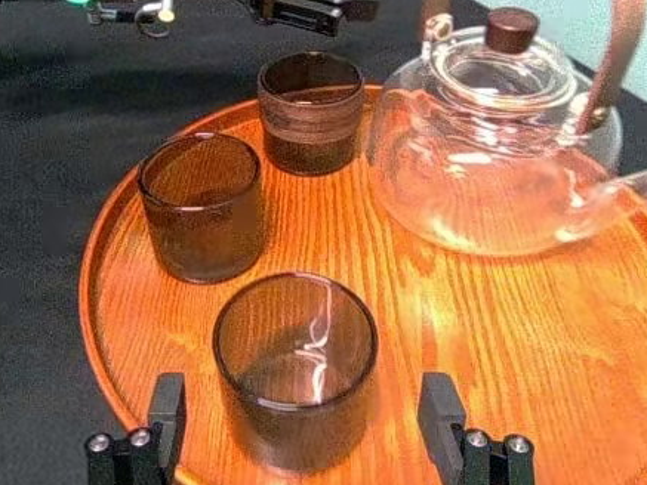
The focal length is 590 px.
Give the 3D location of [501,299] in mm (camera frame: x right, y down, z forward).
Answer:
(96, 31, 326)

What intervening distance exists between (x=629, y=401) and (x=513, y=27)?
190 mm

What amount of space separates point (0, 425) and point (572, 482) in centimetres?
25.7

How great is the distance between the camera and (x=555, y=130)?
30.0 centimetres

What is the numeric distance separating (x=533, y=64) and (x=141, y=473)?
27.6cm

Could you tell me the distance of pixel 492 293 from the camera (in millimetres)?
328

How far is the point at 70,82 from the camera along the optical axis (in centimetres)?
49.4

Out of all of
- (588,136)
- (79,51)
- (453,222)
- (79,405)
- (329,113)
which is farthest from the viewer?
(79,51)

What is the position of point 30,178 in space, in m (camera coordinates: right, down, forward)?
(-0.208, -0.046, 0.398)

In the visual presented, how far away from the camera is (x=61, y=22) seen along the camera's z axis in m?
0.58

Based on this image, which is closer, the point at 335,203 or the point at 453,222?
the point at 453,222

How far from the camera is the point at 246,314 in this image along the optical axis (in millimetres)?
256

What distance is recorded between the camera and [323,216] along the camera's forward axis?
0.37m

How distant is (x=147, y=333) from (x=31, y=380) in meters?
0.06

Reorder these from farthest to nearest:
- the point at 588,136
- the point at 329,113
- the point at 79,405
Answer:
1. the point at 329,113
2. the point at 588,136
3. the point at 79,405

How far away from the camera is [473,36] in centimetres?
33.0

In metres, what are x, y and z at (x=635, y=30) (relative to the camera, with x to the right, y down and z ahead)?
(0.135, -0.092, 0.257)

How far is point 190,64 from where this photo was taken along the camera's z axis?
20.48 inches

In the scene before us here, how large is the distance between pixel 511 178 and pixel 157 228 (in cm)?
18.6

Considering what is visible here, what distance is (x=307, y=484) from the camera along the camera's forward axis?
250 mm

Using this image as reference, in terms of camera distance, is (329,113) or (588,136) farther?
(329,113)

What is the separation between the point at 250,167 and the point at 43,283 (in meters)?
0.14

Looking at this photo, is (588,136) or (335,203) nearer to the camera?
(588,136)
